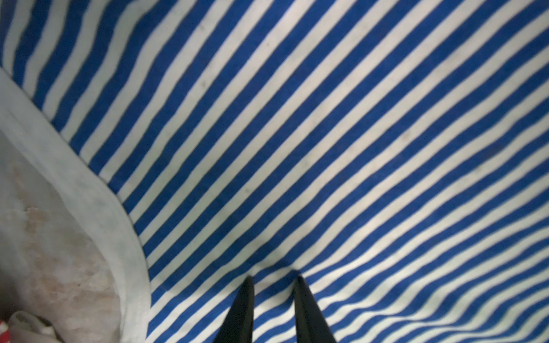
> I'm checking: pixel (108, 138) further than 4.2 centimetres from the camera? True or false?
True
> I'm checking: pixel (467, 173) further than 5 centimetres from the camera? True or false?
True
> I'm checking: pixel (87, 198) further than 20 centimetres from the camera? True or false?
False
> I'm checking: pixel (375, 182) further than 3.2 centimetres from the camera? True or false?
True
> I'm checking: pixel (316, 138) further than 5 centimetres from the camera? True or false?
True
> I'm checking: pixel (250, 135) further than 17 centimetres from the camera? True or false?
False
